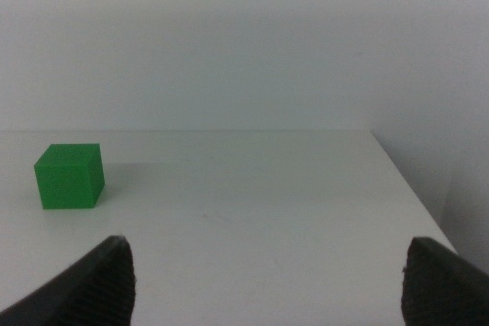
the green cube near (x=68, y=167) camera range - 45 centimeters
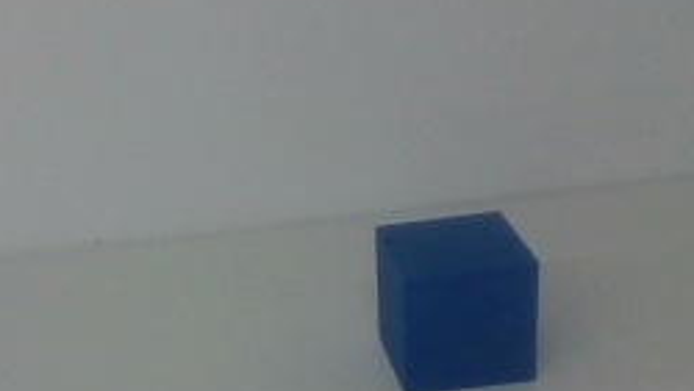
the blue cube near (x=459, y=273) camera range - 46 centimeters
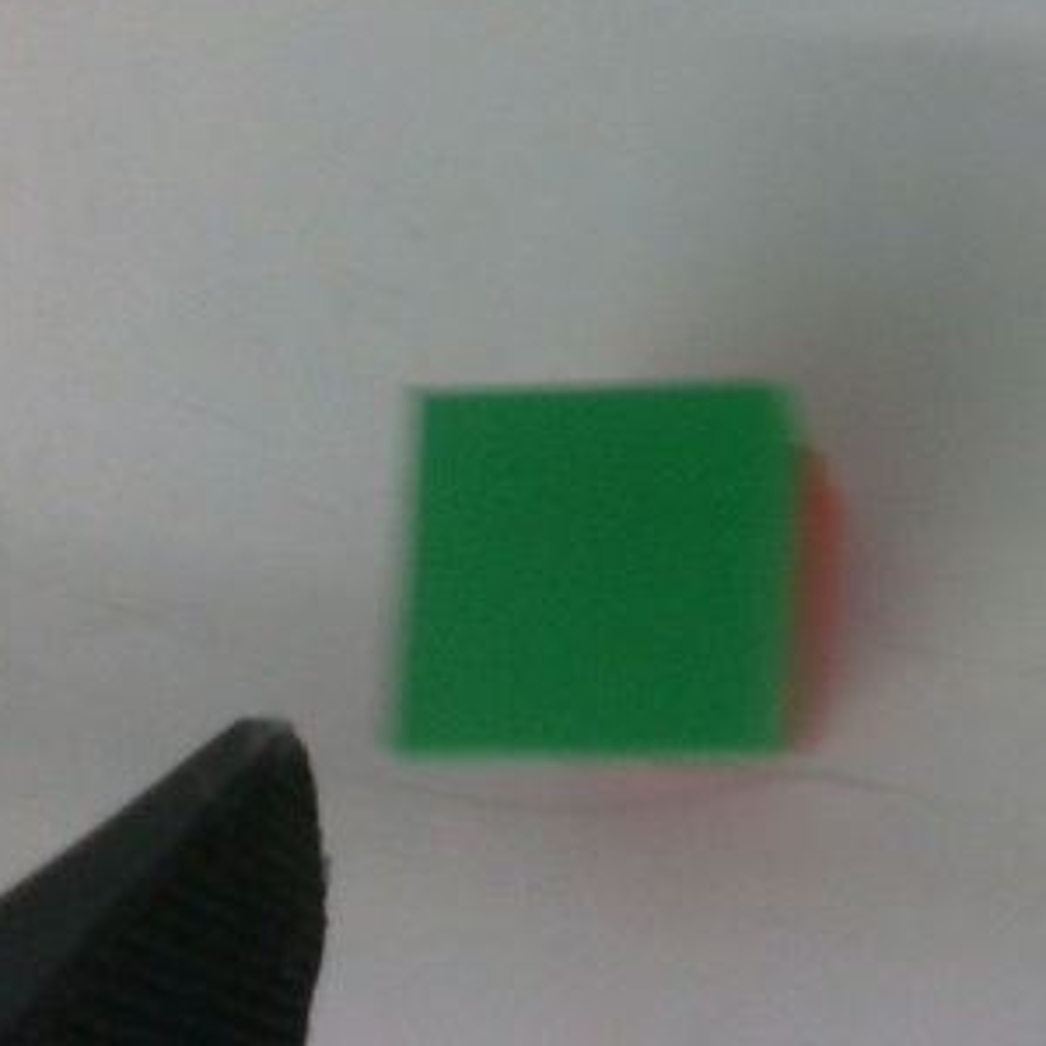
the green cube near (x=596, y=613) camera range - 20 centimeters
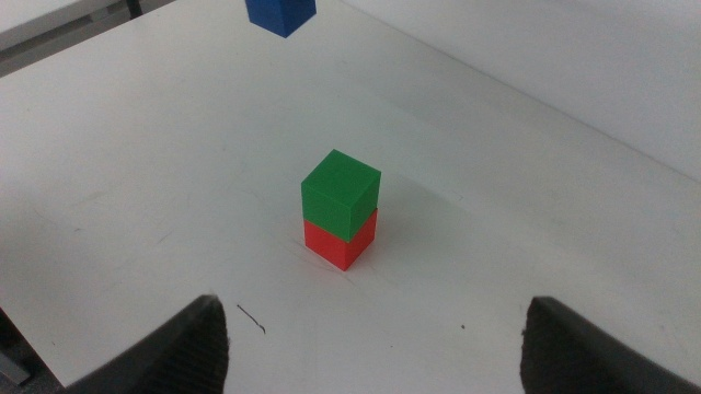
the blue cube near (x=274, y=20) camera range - 48 centimeters
